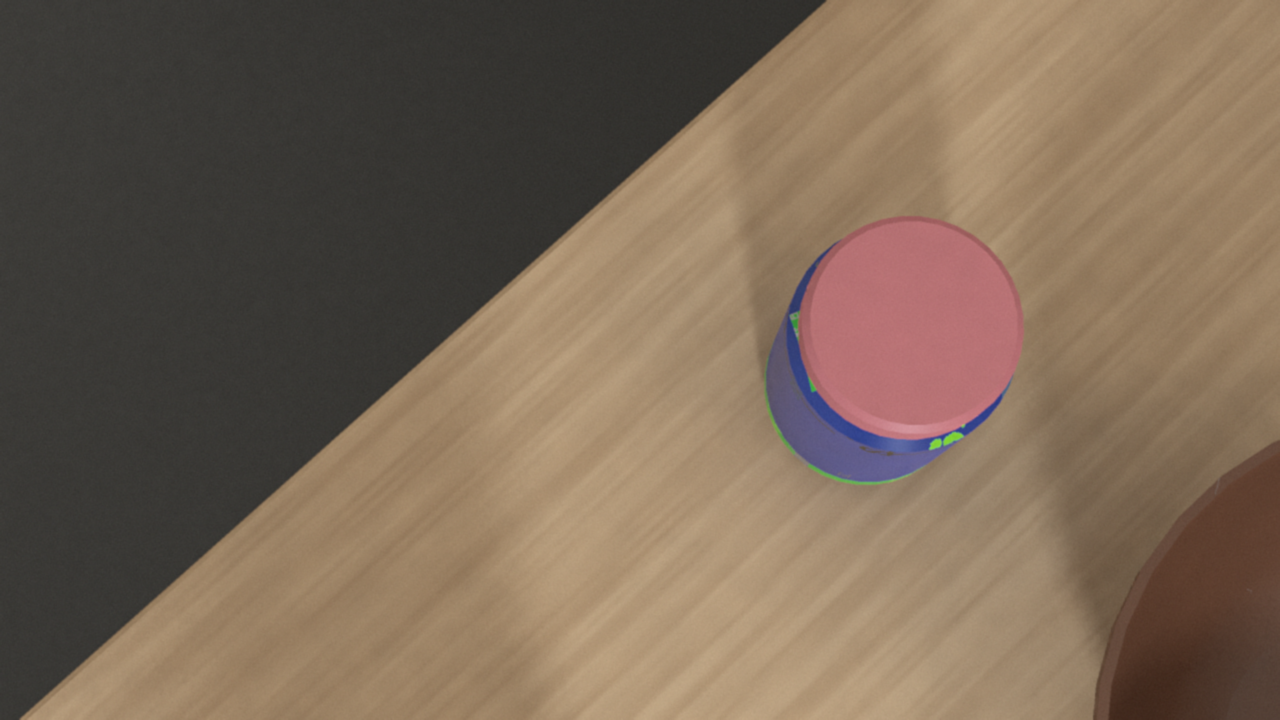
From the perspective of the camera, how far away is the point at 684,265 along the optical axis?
0.58m

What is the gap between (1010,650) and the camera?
0.56 m

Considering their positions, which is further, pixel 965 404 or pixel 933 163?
pixel 933 163

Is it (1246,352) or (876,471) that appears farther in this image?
(1246,352)

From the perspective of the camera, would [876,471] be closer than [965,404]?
No

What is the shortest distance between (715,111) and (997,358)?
162 millimetres

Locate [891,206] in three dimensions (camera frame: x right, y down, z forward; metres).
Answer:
(0.081, -0.049, 0.589)

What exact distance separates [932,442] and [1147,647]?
0.353 feet

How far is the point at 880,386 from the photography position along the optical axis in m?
0.47

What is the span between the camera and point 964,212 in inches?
23.17

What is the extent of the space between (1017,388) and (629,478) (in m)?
0.13

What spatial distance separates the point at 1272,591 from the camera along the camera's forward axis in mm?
559

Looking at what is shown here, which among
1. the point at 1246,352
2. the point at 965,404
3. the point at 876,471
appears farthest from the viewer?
the point at 1246,352

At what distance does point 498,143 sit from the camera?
1268 millimetres

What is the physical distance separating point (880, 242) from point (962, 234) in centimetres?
2.2

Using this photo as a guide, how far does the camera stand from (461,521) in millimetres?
570

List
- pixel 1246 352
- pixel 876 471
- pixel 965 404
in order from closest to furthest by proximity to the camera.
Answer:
pixel 965 404 < pixel 876 471 < pixel 1246 352

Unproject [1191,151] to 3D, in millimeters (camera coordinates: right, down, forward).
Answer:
(179, -68, 592)

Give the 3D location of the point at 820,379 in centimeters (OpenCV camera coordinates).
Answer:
(4.7, 0.5, 47.1)

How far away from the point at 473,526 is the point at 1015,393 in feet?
0.58

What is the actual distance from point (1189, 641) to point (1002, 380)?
13.5 cm

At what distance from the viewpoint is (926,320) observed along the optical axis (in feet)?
1.55

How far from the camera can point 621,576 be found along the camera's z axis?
56.8cm
